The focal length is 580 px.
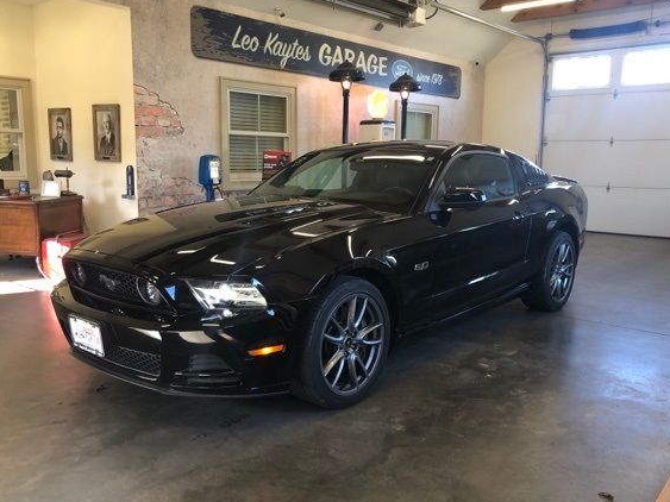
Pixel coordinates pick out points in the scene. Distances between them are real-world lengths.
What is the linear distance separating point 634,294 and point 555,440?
3290mm

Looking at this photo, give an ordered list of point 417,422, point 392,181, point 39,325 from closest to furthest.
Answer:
1. point 417,422
2. point 392,181
3. point 39,325

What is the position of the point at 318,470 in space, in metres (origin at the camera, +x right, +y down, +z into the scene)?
(-0.06, 0.85, 2.23)

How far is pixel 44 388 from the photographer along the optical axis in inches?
117

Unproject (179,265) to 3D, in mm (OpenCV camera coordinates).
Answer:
(-634, 60, 2369)

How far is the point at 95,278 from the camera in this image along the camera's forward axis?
260cm

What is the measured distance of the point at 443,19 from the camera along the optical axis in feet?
28.8

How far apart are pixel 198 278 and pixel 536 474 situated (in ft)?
4.99

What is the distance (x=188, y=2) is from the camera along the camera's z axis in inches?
242

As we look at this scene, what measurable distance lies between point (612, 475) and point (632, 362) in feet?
4.69

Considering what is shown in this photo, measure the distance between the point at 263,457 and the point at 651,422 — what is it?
1.77 metres

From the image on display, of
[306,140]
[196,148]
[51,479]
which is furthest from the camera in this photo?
[306,140]

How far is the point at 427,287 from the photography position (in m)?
3.07

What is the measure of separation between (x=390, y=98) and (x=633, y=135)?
411cm

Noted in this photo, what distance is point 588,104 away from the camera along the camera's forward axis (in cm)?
988

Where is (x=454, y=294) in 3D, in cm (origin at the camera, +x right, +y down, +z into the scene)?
(67, 25, 327)

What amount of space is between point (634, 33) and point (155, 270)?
31.2 ft

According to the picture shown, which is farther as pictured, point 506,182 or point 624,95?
point 624,95

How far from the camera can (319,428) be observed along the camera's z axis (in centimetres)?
256

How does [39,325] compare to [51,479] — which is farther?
[39,325]

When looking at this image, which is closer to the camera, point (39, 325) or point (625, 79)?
point (39, 325)

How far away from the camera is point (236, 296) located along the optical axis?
234cm

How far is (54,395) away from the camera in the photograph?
2.89 meters
